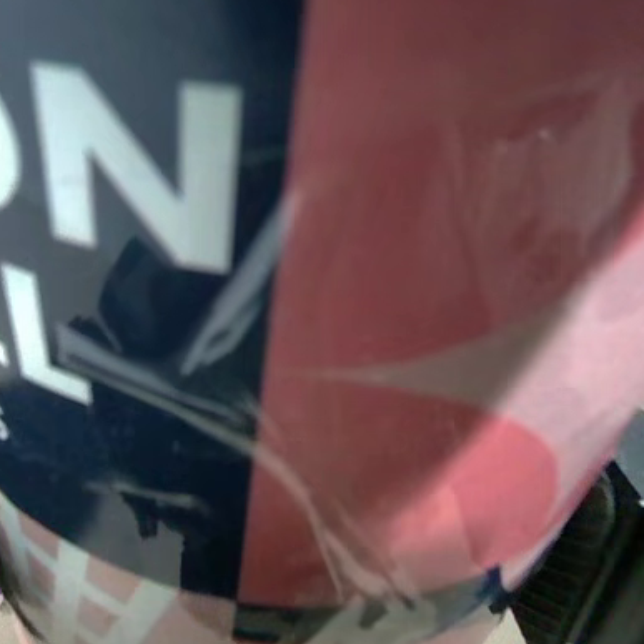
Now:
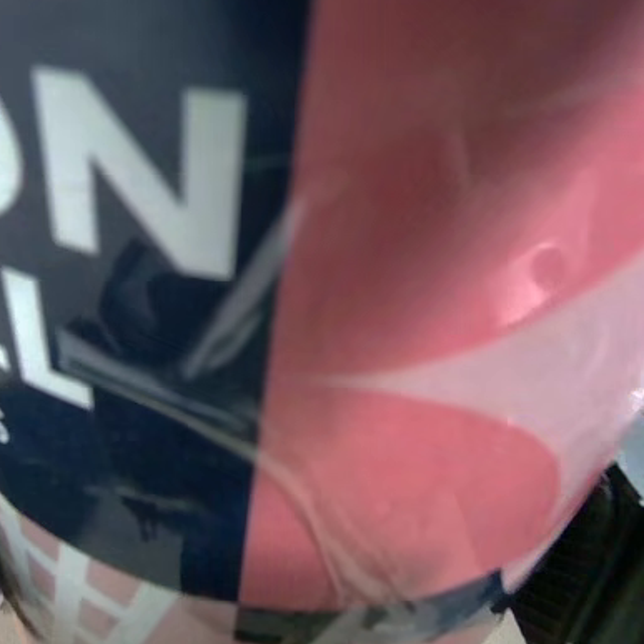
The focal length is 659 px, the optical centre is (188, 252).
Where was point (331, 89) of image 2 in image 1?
moved
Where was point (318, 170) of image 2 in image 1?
moved
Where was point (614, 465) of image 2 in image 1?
on the gripper
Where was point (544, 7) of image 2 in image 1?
on the gripper
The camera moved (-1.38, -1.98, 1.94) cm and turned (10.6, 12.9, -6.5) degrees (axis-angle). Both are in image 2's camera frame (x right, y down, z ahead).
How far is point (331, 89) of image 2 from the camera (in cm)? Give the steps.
Same point in image 1: it moved, so can't triangulate
Depth by eye ≈ 3.6 cm
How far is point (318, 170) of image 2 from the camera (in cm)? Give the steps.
Same point in image 1: it moved, so can't triangulate
Depth by eye ≈ 3.8 cm
